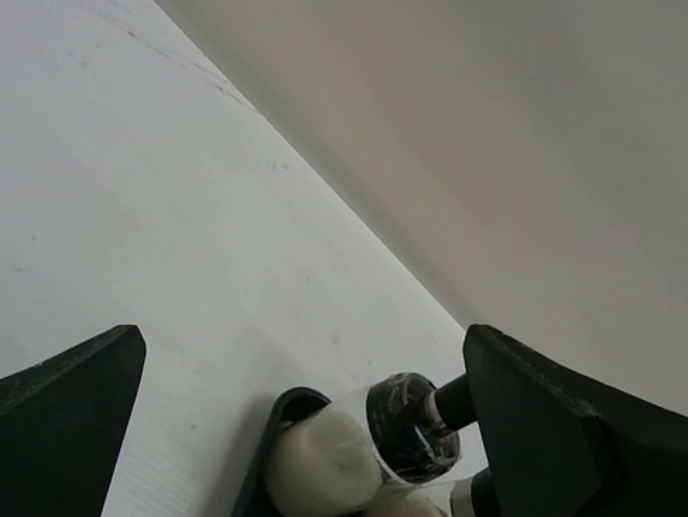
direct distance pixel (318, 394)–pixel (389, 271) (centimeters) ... 27.2
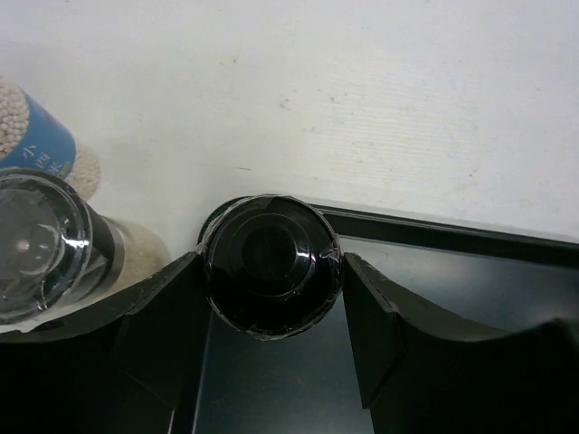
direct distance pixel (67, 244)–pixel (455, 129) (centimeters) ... 30.4
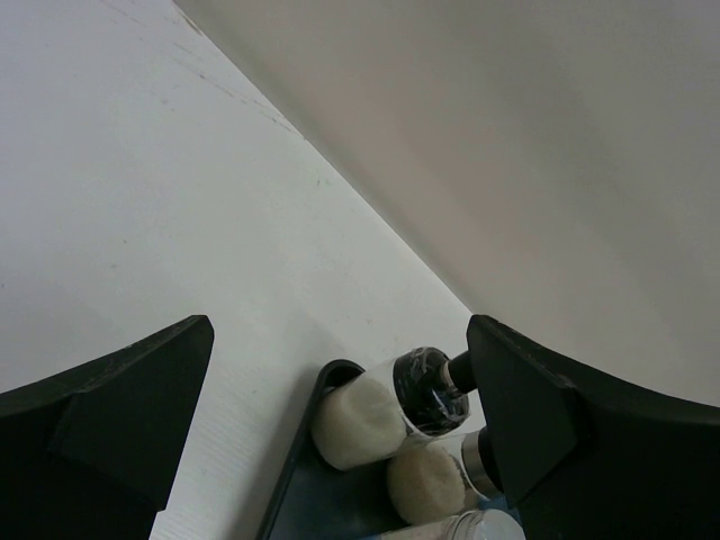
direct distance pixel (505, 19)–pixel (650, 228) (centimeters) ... 33.6
